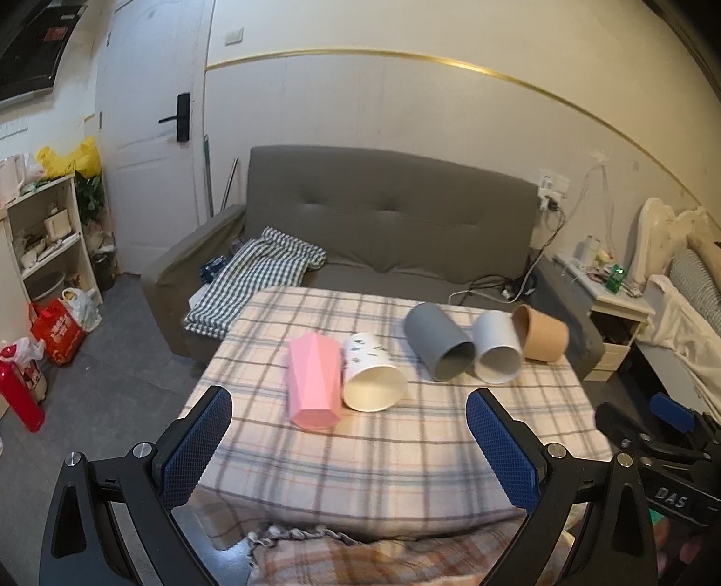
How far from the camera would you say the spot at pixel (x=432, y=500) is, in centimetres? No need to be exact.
22 cm

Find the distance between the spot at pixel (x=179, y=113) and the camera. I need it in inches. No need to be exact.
38 in

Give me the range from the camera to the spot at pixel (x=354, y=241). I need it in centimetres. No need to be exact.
107 cm

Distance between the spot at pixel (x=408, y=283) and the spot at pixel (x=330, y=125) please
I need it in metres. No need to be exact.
0.70 m

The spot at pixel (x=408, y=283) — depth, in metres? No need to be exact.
1.04 m

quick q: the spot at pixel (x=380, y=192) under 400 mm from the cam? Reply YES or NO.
NO

